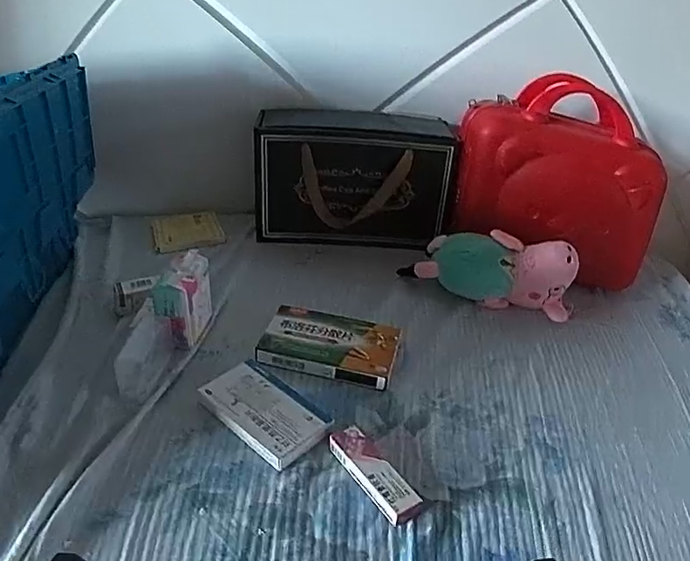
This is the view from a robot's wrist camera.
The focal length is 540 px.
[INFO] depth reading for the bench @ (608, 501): 44.5 cm
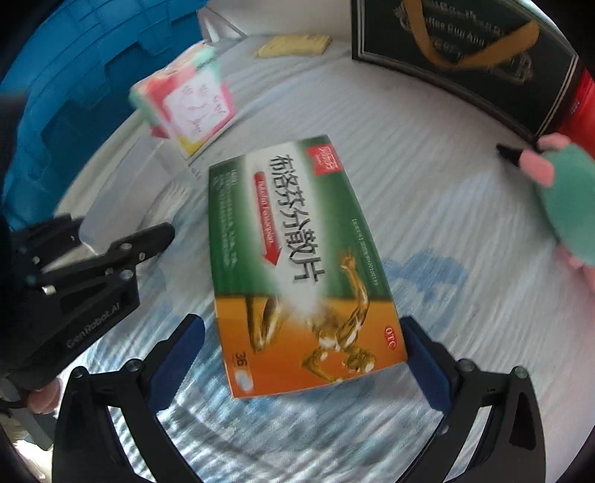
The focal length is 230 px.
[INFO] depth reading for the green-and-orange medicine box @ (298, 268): 10.6 cm
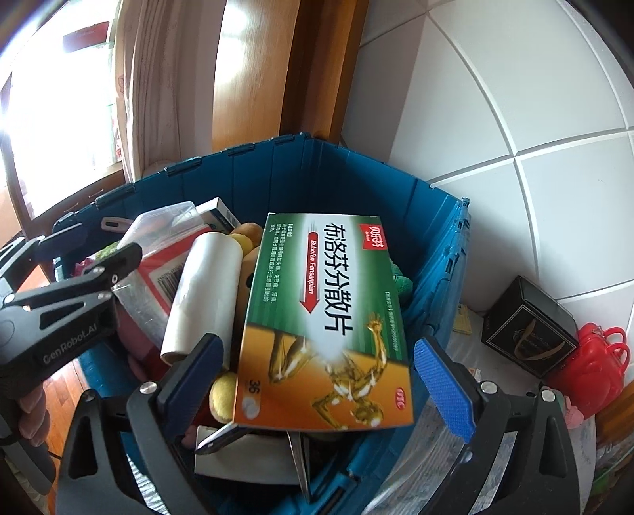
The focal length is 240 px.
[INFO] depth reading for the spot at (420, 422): 37.1 cm
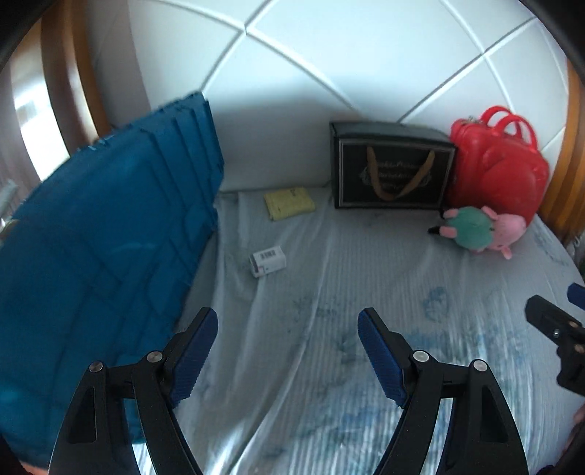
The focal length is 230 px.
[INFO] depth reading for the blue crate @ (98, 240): 15.0 cm
